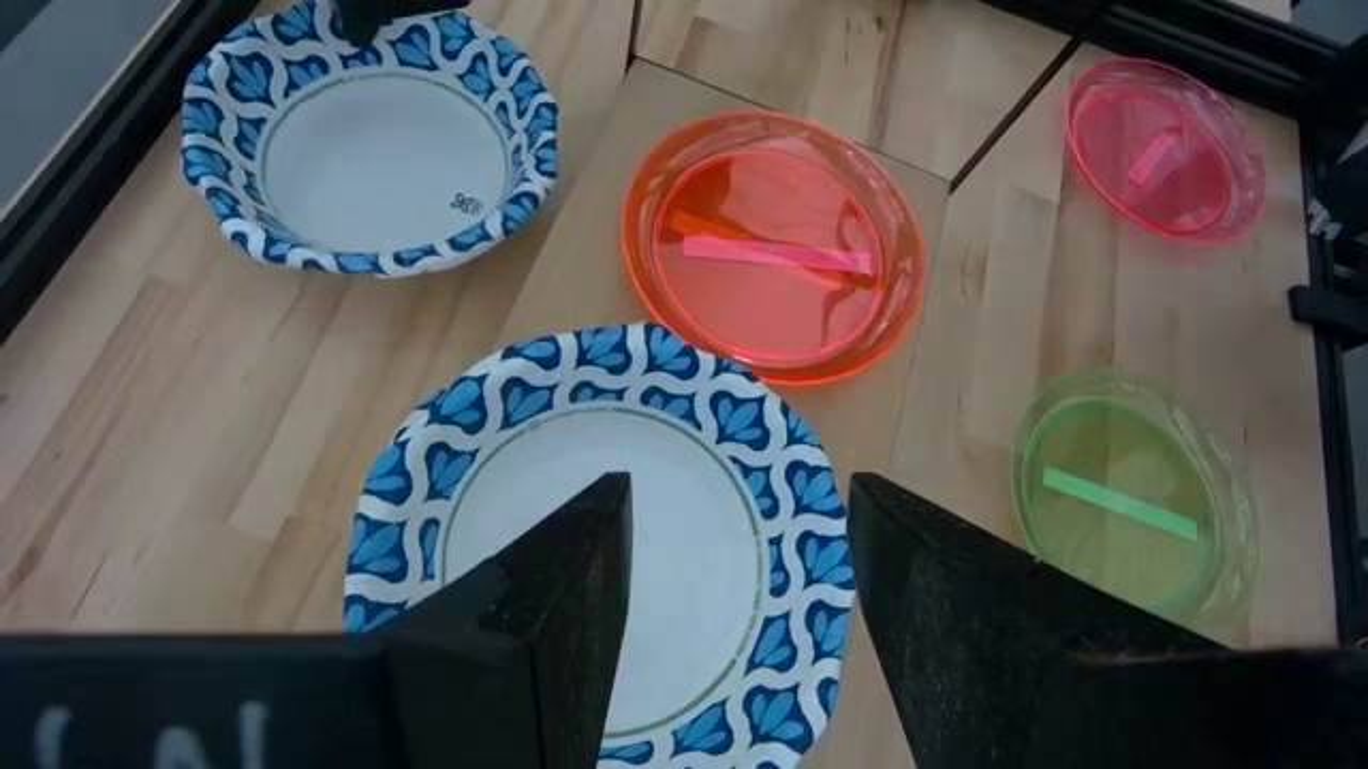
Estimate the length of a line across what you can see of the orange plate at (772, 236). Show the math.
Physical size ~ 15.6 cm
Opposite edges: (637, 175), (916, 314)
Apparent size = sqrt((916 - 637)**2 + (314 - 175)**2) = 312 px
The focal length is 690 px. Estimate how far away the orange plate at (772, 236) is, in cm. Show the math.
Depth = focal length * physical size / apparent size = 690 * 15.6 / 312 = 34.5 cm
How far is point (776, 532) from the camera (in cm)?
28.2
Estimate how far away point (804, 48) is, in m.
0.478
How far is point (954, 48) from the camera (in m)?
0.505
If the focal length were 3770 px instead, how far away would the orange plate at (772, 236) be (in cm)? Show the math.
Depth = focal length * physical size / apparent size = 3770 * 15.6 / 312 = 188.5 cm
